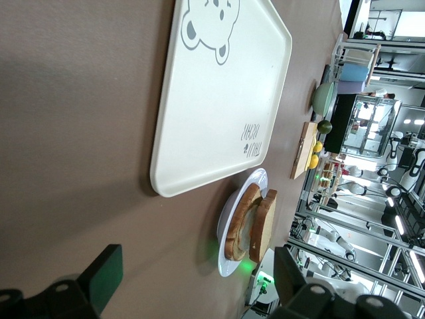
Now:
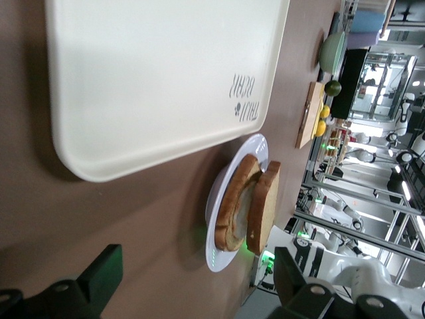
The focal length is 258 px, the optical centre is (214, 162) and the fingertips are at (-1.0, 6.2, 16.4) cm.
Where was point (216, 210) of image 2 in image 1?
[228, 225]
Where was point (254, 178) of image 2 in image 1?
[256, 202]
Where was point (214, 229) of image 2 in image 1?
[225, 240]
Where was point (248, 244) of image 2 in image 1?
[250, 255]
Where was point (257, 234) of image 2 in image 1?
[258, 246]
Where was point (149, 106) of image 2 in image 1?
[194, 149]
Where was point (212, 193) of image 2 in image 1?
[224, 213]
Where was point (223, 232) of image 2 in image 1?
[231, 244]
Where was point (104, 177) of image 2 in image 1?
[169, 194]
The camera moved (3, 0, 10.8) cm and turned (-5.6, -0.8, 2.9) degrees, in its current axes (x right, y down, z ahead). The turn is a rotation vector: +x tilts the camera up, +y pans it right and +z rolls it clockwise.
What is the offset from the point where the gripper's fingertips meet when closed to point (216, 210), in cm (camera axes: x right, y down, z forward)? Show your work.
Same point in image 1: (228, 225)
Lens distortion: small
Corrected for the turn = (228, 225) rotated by (5.6, 0.8, -2.9) degrees = (234, 198)
Parallax in x = 234 - 216 = 18 px
Pixels from centre = 234 - 214 = 20 px
Depth = (focal length · move right - pixels from centre · move ahead) / parallax = (258 · 3 - 20 · 10.8) / 18 = (774 - 216) / 18 = 558 / 18 = 31.0 cm
Right of the camera = (x - centre x) · depth / focal length = (216 - 214) · 31.0 / 258 = 0.2 cm
Down from the camera = (y - centre y) · depth / focal length = (210 - 162) · 31.0 / 258 = 5.8 cm
Offset = (right, down, depth) - fingertips = (0.2, 5.8, 31.0) - (-1.0, 6.2, 16.4) = (1.2, -0.4, 14.6) cm
Would the fingertips close on that exact spot? no
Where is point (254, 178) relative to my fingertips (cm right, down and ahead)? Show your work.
Same point in image 1: (256, 202)
Lens distortion: small
Corrected for the turn = (256, 202) rotated by (5.6, 0.8, -2.9) degrees = (261, 174)
Parallax in x = 261 - 254 = 7 px, too small to triangulate
Depth ≈ 39.5 cm
Right of the camera = (x - centre x) · depth / focal length = (254 - 214) · 39.5 / 258 = 6.1 cm
Down from the camera = (y - centre y) · depth / focal length = (178 - 162) · 39.5 / 258 = 2.4 cm
Offset = (right, down, depth) - fingertips = (6.1, 2.4, 39.5) - (-1.0, 6.2, 16.4) = (7.1, -3.8, 23.1) cm
Would the fingertips close on that exact spot? no
